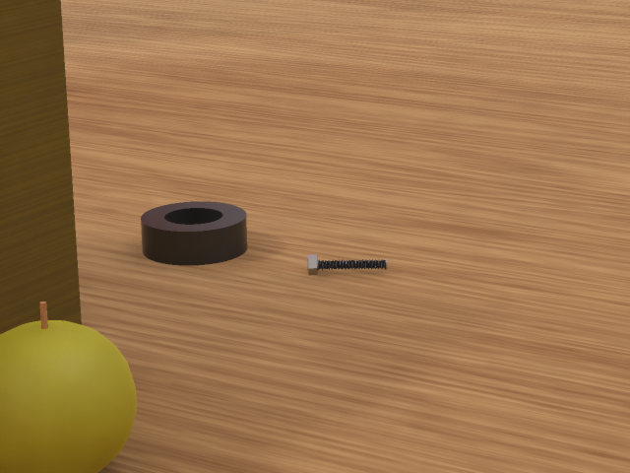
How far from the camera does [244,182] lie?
1036mm

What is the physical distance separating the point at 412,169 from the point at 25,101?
0.385 metres

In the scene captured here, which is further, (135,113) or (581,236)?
(135,113)

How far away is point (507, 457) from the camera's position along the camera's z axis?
0.641m

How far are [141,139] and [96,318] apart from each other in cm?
36.6

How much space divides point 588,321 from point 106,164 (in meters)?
0.414

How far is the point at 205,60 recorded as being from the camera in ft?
4.656

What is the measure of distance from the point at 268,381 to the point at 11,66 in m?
0.177

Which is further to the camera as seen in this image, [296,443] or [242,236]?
[242,236]

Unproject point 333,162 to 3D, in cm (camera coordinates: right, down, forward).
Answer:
(1.2, -4.9, 108.1)

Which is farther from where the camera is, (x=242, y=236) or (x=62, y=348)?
(x=242, y=236)

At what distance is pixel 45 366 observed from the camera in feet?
1.959

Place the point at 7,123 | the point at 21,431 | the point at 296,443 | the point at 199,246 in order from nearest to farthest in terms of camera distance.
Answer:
the point at 21,431 < the point at 296,443 < the point at 7,123 < the point at 199,246

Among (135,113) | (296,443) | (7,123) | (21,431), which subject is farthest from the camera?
(135,113)

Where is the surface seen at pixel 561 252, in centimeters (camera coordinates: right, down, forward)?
(13.3, 0.9, 88.7)

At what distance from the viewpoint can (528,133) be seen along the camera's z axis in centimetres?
114.6

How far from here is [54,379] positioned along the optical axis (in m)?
0.595

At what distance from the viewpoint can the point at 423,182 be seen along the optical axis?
102.8 centimetres

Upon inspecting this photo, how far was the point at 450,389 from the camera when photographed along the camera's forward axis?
0.707 m

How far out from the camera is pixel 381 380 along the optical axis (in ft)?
2.357

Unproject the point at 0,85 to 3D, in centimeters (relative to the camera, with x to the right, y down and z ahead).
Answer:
(-13.6, -6.5, 70.9)

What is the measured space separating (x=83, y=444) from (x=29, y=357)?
0.038 meters

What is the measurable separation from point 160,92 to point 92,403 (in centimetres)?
72.3
